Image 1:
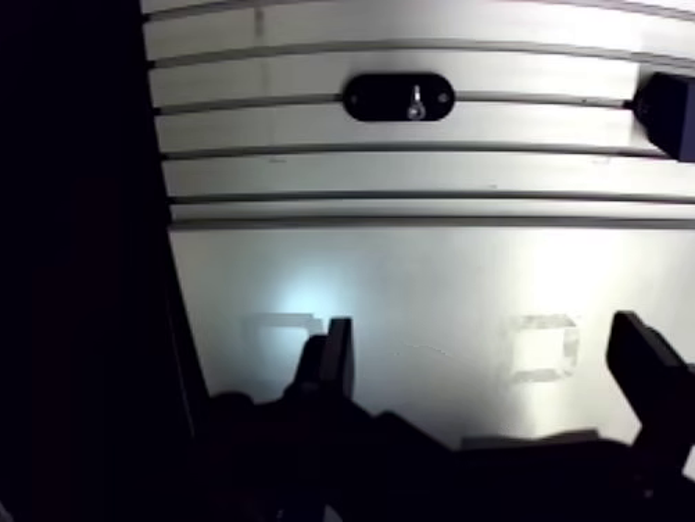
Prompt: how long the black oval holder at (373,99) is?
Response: 4.2 inches.

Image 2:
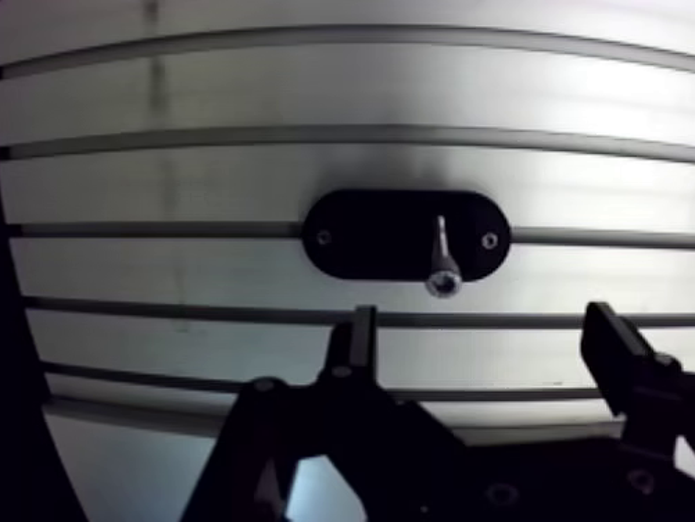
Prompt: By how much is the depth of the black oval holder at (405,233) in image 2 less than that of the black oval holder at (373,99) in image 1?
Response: 8.6 inches.

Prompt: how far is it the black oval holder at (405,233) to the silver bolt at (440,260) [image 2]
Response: 1.4 inches.

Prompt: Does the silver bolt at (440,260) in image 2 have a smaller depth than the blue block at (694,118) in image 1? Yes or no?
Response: Yes.

